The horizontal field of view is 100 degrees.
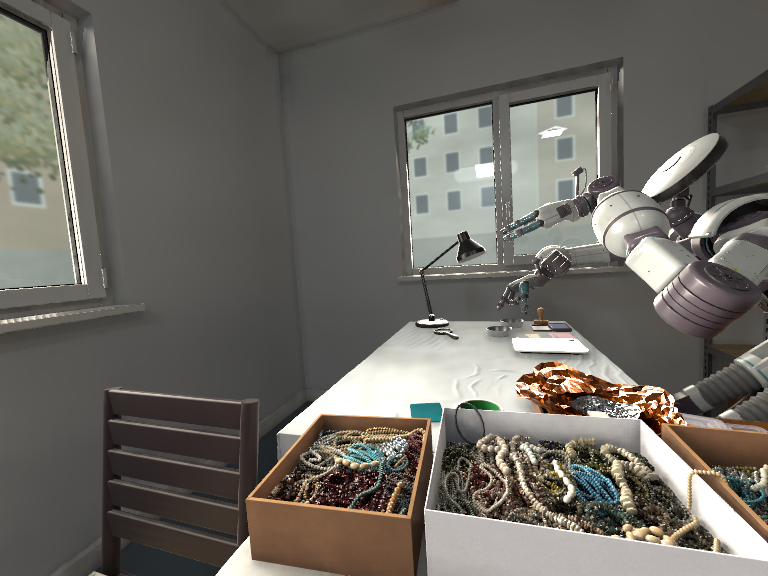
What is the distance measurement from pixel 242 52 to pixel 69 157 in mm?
1351

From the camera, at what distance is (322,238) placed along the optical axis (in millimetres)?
2492

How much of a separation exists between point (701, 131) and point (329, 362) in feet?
8.87

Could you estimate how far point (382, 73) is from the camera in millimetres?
2231

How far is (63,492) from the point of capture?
1.16 metres

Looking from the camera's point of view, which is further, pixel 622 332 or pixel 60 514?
pixel 622 332

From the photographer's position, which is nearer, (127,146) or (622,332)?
(127,146)

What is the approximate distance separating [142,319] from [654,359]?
2.71m

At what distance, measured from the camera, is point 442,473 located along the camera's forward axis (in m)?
0.43

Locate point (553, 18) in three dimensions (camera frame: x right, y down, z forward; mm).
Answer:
(990, -1574, 1896)

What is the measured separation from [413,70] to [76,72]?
1770 millimetres

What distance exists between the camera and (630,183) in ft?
6.10

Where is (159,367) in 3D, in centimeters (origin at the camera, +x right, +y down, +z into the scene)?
(-104.2, 36.9, 150.6)

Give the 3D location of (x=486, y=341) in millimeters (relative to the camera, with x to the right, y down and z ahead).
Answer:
(399, 208, 1264)

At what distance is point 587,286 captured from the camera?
1976 mm

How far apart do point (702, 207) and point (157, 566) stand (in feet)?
9.98

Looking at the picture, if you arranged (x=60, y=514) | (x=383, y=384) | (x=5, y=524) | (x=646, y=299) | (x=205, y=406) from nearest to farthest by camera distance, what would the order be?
(x=205, y=406) < (x=383, y=384) < (x=5, y=524) < (x=60, y=514) < (x=646, y=299)

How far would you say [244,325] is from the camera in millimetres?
2034

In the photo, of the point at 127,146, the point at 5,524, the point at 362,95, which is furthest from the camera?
the point at 362,95

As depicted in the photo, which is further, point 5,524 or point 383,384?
point 5,524

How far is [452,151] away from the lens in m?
3.81

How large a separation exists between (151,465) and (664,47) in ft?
9.28

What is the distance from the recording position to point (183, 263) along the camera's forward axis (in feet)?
5.39
